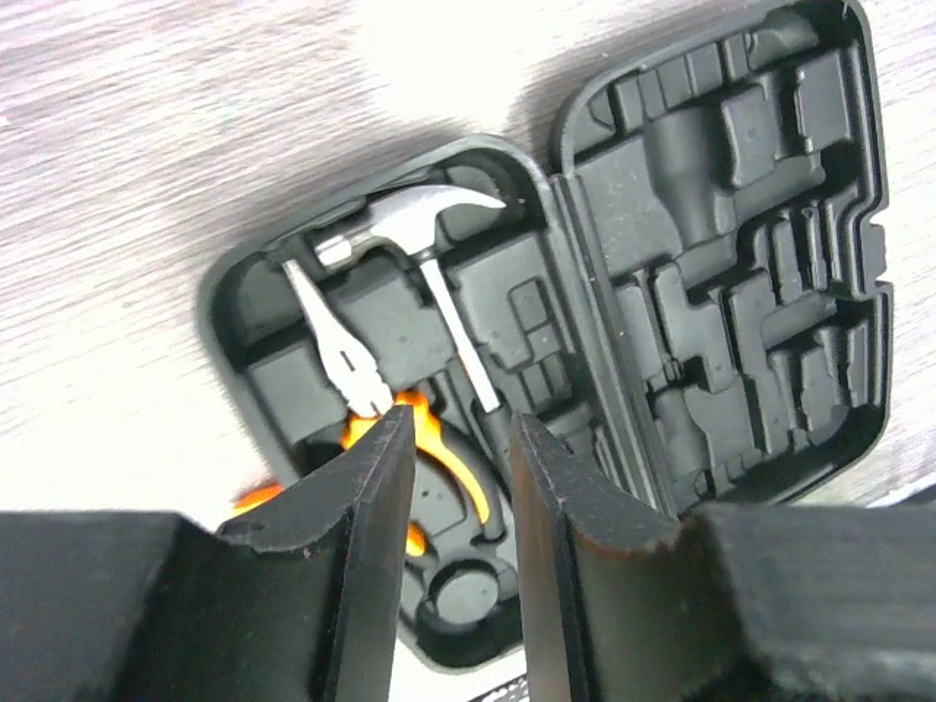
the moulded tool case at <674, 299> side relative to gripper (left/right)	Right.
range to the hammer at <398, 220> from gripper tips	0.10 m.
